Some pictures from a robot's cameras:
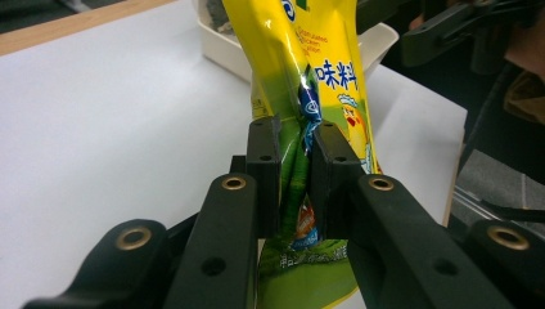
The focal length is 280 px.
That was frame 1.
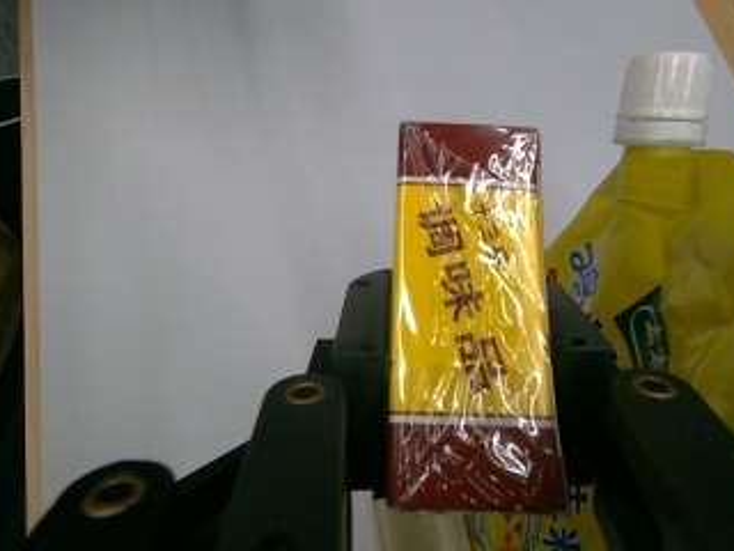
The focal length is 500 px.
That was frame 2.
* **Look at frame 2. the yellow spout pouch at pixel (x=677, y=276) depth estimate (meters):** 0.106
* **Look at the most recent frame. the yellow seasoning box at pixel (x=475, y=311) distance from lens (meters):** 0.080
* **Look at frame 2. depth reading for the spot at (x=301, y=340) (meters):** 0.286
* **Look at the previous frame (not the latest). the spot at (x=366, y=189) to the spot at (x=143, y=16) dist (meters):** 0.476
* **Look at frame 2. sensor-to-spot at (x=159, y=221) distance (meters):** 0.305
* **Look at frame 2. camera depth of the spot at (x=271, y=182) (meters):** 0.319
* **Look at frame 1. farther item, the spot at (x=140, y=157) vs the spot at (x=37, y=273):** spot at (x=140, y=157)
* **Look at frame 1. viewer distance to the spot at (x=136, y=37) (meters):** 0.391
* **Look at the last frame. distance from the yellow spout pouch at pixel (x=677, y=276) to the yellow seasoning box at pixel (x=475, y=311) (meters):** 0.059
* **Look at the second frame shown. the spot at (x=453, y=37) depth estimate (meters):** 0.369
